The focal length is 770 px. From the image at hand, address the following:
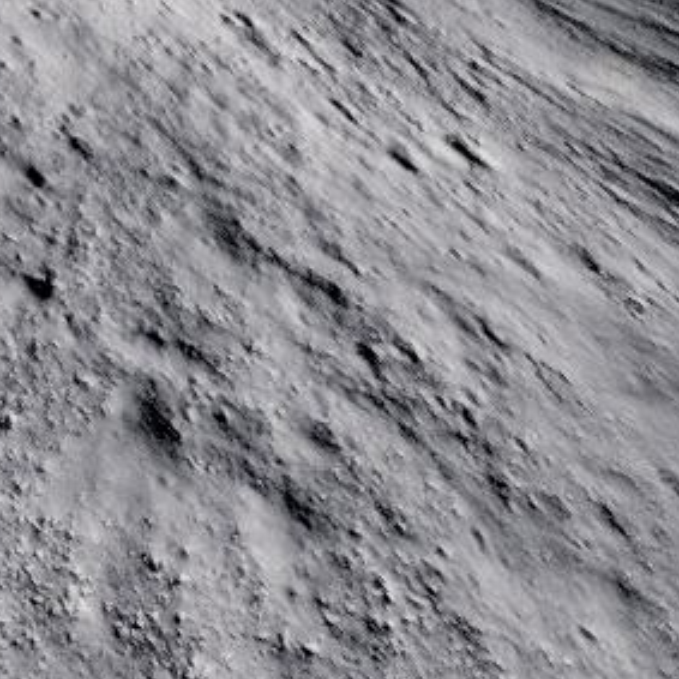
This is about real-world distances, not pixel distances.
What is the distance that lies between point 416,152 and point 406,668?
1262 centimetres

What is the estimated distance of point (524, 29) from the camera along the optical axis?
37.9 m

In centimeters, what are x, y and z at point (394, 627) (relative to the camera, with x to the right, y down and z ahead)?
(62, 275, 815)

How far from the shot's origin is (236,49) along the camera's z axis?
17742 millimetres

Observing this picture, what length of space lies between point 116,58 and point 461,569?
11.0m

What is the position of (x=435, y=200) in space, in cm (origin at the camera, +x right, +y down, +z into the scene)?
(211, -305, 1625)

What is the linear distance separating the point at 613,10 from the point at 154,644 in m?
60.3

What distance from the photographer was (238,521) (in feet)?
27.4

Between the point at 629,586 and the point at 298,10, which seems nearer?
the point at 629,586

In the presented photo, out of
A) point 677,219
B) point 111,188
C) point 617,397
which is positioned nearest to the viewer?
point 111,188

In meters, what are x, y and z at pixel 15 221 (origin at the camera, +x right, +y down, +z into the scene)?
(-3.89, -1.54, 10.08)

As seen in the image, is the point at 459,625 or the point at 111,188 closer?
the point at 459,625

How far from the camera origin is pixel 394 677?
25.5ft

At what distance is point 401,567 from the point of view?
28.5 feet

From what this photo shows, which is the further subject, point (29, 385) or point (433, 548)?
point (433, 548)

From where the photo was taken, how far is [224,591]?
7745mm

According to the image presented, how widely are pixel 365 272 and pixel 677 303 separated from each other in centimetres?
885

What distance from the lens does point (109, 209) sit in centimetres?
1106

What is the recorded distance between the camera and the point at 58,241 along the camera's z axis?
10161 mm

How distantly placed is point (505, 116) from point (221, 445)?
60.0 feet

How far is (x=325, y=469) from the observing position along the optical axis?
932 centimetres

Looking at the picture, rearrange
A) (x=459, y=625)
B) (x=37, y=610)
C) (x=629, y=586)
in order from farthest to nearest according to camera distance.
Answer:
(x=629, y=586)
(x=459, y=625)
(x=37, y=610)

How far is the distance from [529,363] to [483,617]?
513 centimetres
